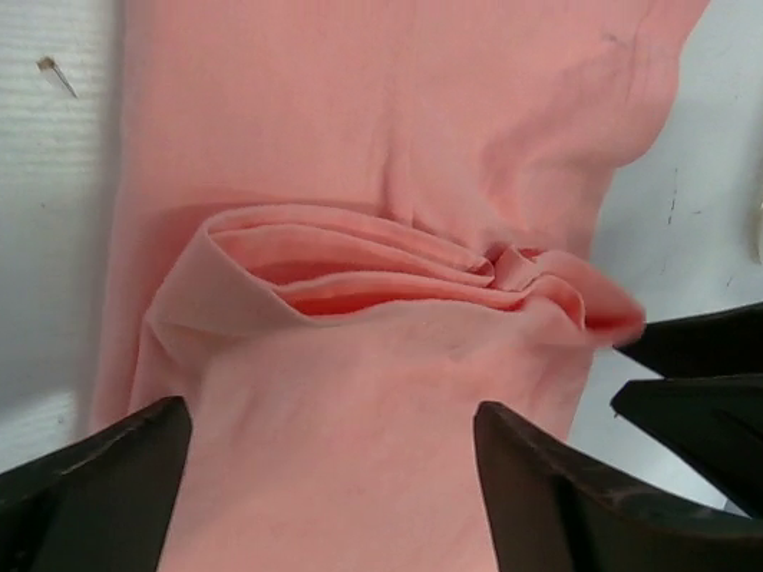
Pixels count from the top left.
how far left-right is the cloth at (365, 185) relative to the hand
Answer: 10 mm to the right.
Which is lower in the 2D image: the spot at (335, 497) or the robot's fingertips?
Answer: In the 2D image, the spot at (335, 497) appears lower than the robot's fingertips.
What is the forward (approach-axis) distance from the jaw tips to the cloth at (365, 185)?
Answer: 70 mm ahead.
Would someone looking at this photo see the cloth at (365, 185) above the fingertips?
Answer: Yes.
